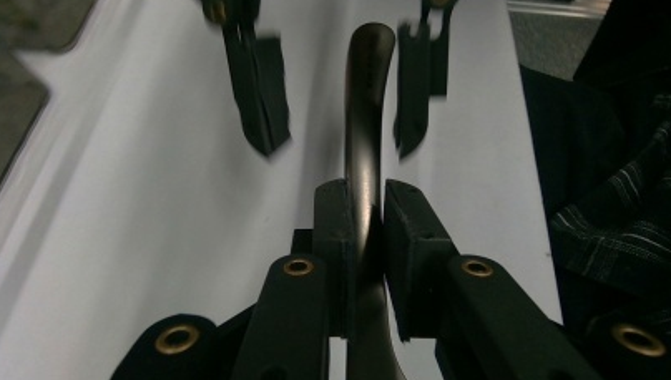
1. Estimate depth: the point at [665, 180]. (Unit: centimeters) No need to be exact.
I'd estimate 24 cm.
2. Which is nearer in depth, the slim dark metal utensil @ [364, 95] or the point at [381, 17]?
The slim dark metal utensil @ [364, 95], it seems.
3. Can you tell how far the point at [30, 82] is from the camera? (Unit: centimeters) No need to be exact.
It's roughly 18 cm from the lens.
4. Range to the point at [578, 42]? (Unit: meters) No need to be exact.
Its depth is about 1.13 m.
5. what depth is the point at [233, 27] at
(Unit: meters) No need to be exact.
I'd say 0.12 m.
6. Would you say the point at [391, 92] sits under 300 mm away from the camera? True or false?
True
